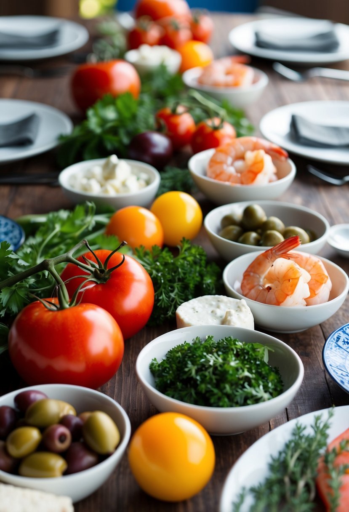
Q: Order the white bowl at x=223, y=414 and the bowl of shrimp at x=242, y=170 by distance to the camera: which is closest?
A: That's the white bowl.
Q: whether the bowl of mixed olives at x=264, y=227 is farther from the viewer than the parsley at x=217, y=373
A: yep
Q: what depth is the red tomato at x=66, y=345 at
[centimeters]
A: It's roughly 64.0 centimeters from the lens.
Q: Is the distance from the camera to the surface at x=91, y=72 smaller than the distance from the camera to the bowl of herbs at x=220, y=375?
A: nope
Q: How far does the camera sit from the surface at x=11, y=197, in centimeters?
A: 104.0 centimeters from the camera.
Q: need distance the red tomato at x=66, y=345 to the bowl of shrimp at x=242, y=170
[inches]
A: The distance is about 15.4 inches.
